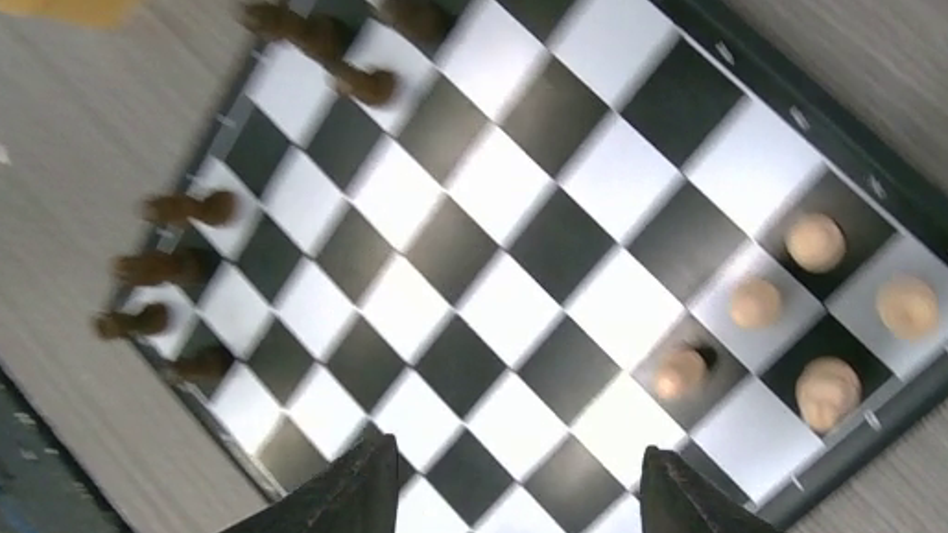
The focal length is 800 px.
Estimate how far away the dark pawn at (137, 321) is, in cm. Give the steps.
Real size ≈ 3.2 cm
Opposite edges: (97, 330), (169, 315)
Apparent size = √((169 − 97)² + (330 − 315)²) = 74 px
Depth = focal length × real size ÷ apparent size = 800 × 3.2 ÷ 74 = 34.6 cm
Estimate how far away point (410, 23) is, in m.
0.280
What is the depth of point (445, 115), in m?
0.295
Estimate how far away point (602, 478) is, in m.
0.297
